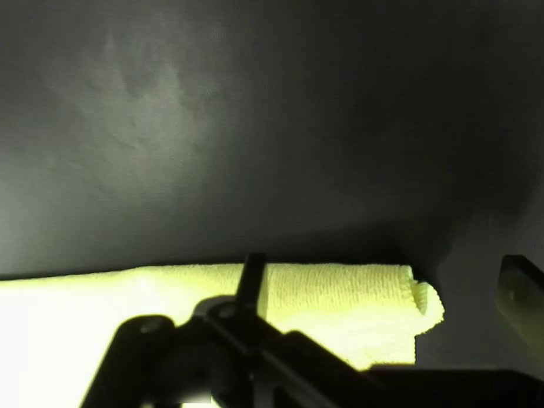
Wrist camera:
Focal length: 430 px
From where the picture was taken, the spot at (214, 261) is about 25.4 cm away.
